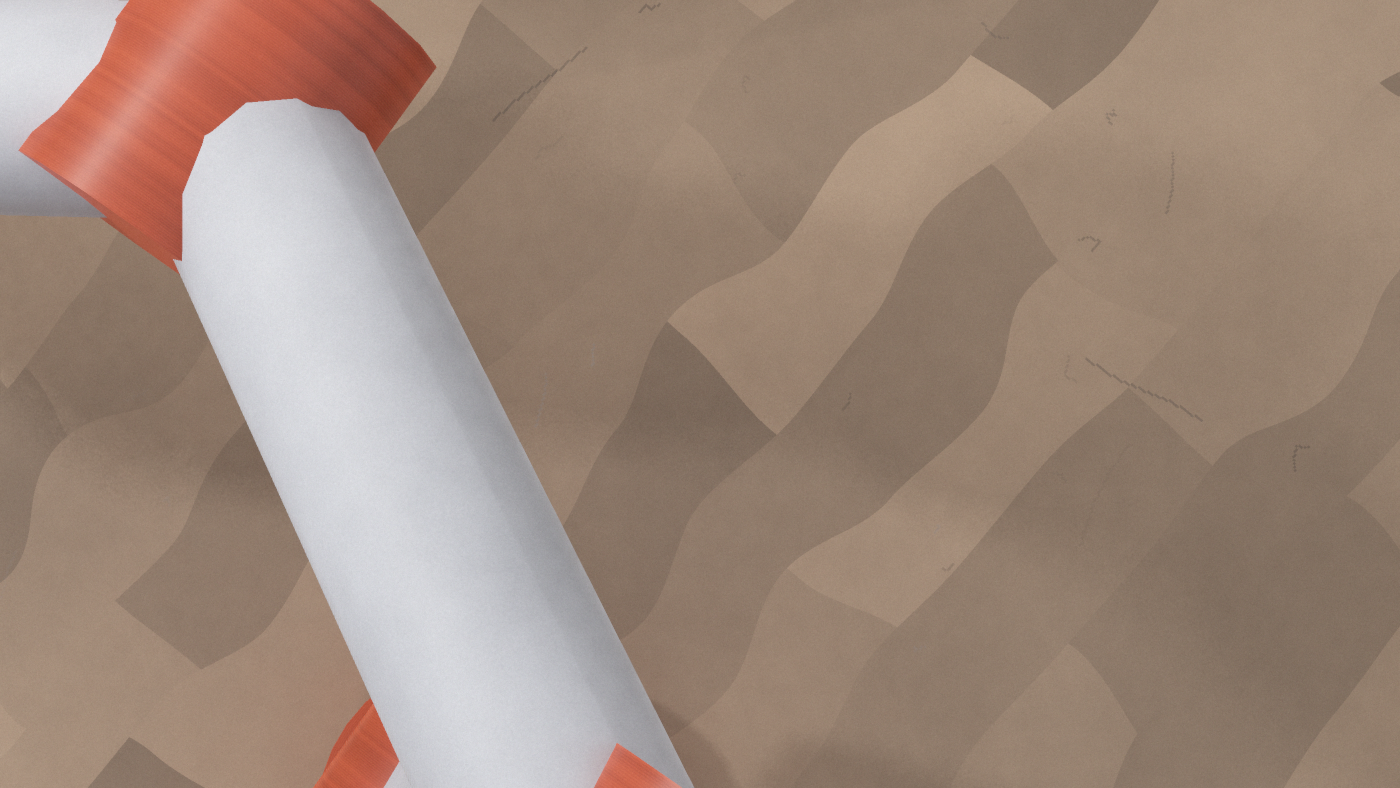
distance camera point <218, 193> 84.9cm
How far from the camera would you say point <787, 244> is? 109.3cm
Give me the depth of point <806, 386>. 108.7cm
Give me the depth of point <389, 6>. 110.5cm
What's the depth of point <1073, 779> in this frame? 107.0cm
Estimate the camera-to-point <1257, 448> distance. 108.4cm
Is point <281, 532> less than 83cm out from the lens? No
